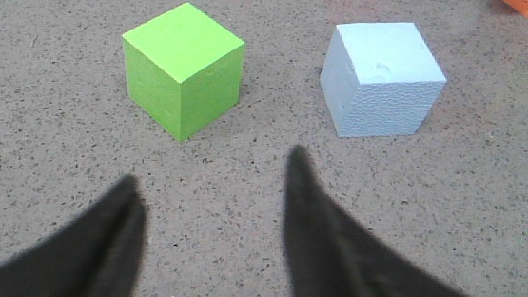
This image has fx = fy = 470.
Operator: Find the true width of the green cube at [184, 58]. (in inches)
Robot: 3.5 inches.
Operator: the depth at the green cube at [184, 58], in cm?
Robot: 30.2 centimetres.
